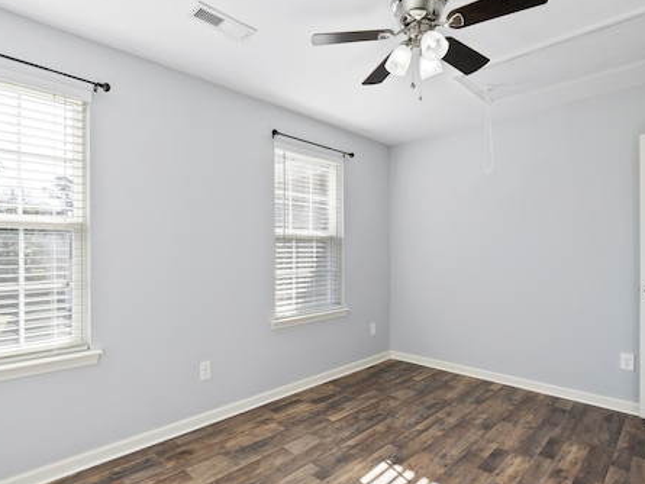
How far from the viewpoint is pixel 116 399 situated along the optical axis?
7.68 ft

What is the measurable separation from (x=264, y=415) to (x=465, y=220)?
2639 millimetres

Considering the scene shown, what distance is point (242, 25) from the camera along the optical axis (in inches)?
86.5

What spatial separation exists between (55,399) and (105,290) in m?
0.63

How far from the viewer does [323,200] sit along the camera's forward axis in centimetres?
388

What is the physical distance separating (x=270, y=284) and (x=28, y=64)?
6.88ft

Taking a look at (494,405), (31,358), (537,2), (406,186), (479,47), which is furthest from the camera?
(406,186)

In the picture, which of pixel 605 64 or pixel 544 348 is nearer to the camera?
pixel 605 64

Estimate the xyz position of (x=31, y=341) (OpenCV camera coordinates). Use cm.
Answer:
(-157, 54, 207)

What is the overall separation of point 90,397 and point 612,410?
3.73 meters

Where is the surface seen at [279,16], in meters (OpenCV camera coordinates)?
(-0.24, -1.20, 2.14)

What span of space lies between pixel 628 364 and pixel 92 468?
3802 millimetres

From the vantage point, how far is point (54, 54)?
85.3 inches

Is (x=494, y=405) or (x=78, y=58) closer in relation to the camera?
(x=78, y=58)

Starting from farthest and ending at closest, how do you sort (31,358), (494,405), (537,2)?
(494,405) → (31,358) → (537,2)

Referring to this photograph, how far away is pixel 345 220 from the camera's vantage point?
4036 mm

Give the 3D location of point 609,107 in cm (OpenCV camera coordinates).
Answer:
(225, -105, 327)

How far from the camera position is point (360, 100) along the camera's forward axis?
327 centimetres

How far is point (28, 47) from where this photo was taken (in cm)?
208

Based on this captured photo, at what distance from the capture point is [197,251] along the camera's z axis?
9.09 feet

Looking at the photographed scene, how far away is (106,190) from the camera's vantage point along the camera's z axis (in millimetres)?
2335

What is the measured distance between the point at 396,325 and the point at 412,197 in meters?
1.45

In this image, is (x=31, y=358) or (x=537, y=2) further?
(x=31, y=358)
